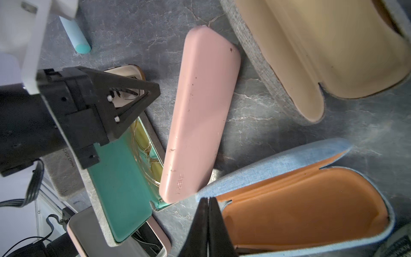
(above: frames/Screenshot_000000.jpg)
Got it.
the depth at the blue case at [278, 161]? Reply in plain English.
Around 0.126 m.
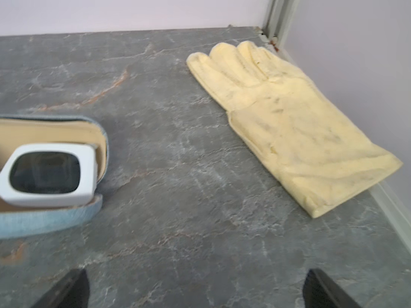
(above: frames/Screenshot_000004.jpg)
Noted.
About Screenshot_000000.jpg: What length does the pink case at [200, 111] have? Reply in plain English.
Around 0.163 m long.
